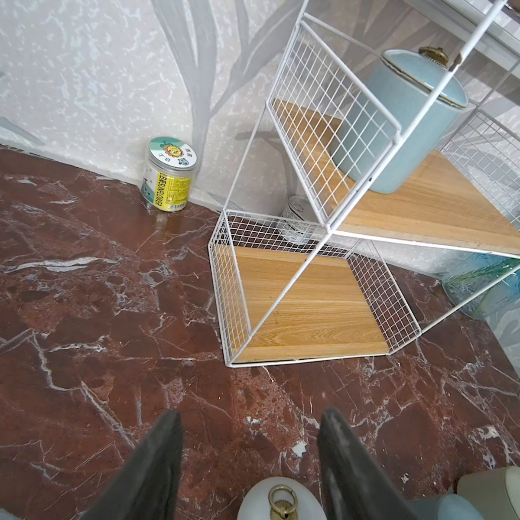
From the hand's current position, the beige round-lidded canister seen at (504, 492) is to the right.
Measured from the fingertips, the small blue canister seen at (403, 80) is 24 centimetres away.
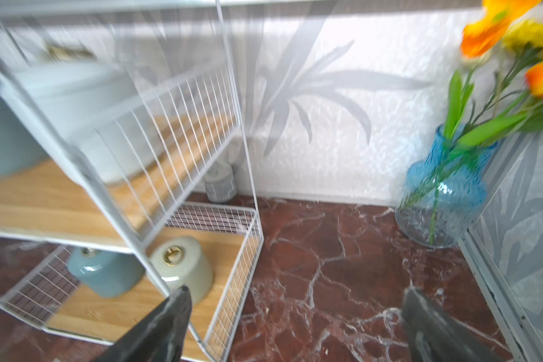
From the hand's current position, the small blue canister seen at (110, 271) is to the left.
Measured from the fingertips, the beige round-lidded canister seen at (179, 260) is 28 centimetres away.
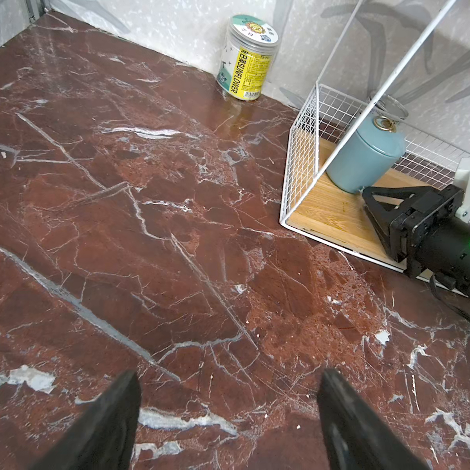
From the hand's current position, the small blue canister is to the right.
